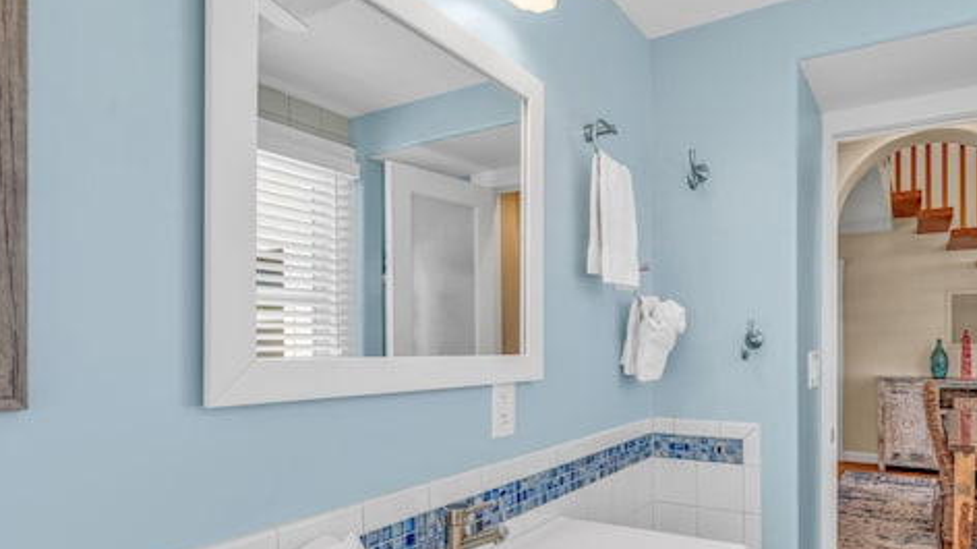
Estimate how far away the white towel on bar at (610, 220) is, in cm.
178.4
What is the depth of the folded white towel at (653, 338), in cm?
198.7
